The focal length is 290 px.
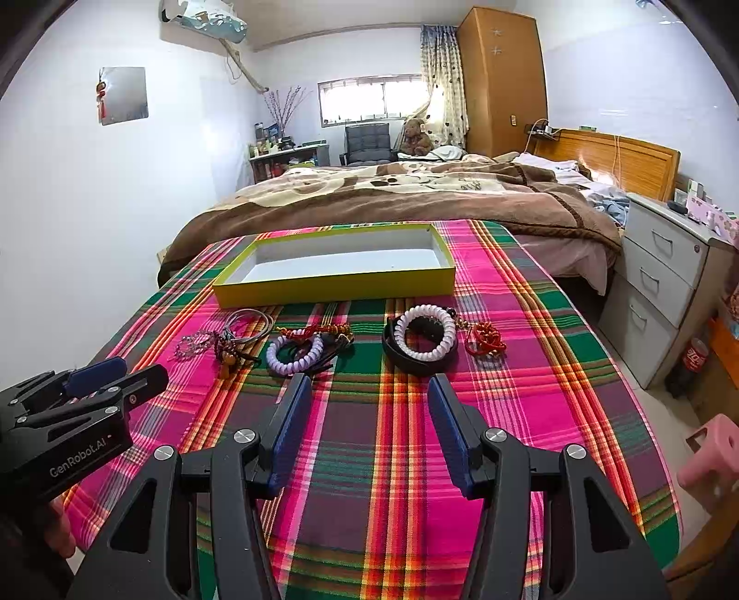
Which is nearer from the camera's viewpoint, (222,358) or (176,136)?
(222,358)

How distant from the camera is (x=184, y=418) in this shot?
0.607 ft

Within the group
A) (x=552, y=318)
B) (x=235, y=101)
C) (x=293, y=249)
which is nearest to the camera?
(x=552, y=318)

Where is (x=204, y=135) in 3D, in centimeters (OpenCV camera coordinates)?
(-129.4, -139.4, 167.3)

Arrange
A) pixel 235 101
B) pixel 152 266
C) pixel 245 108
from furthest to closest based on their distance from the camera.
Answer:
pixel 245 108, pixel 235 101, pixel 152 266

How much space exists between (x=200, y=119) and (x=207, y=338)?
2.307 metres

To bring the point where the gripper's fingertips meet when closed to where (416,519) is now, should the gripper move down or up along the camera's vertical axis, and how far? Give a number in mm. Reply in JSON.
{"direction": "down", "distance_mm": 76}

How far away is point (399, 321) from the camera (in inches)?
9.62

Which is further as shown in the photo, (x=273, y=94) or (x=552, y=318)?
(x=273, y=94)

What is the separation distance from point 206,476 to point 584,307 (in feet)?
4.485

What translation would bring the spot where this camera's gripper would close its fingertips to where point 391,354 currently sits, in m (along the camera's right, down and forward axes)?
(0.018, -0.001, 0.092)

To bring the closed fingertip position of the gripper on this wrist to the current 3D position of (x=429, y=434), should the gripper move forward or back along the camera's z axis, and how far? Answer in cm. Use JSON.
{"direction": "forward", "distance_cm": 3.7}

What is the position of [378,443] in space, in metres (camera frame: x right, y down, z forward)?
(0.007, 0.084, 0.166)

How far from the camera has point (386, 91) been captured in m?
2.355

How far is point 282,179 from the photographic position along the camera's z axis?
1.312m

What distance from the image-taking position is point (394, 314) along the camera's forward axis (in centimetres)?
27.8

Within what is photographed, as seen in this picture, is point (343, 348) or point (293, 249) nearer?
point (343, 348)

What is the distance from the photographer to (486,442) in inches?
2.88

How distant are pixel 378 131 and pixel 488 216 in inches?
90.76

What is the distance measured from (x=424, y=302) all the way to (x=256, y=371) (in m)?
0.179

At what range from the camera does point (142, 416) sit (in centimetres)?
18.2

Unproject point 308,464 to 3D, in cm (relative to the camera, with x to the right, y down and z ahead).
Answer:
(-3.6, 9.6, 15.6)

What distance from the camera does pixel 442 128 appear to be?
2420 millimetres

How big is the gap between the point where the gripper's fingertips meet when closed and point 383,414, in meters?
0.067

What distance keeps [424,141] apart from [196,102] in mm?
2130

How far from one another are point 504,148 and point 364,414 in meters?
2.426

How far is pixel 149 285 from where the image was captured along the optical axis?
133.7 centimetres
